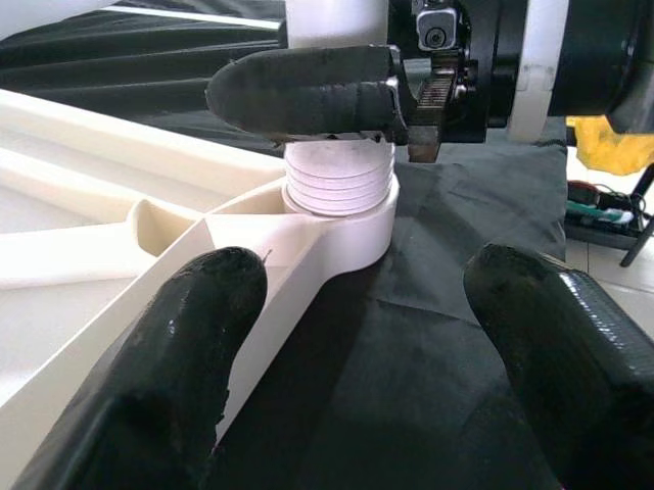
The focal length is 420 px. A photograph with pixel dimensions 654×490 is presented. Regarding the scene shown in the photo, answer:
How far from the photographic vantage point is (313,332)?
190mm

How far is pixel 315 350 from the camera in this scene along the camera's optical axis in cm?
18.3

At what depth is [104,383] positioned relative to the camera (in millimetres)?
58

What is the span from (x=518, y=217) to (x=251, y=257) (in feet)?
0.65

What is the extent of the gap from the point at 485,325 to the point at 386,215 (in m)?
0.11

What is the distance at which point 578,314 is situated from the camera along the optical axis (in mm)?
66

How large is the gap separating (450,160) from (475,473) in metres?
0.21

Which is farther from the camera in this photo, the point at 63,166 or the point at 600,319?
the point at 63,166

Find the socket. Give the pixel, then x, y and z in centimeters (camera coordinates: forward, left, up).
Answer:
[342, 219], at (18.6, -0.6, 1.2)

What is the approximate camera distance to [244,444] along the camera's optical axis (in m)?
0.15

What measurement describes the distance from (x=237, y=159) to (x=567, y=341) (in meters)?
0.18

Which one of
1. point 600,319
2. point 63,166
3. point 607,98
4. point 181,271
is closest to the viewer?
point 600,319

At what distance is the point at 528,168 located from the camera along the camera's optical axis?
0.936ft

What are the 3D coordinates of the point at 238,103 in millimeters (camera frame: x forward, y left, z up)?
(114, 25, 39)

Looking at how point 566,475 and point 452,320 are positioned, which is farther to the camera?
point 452,320

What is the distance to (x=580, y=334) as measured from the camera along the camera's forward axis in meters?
0.06

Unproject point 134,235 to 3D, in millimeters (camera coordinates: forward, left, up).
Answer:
(183, 85, 5)

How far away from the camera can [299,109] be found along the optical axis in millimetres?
107
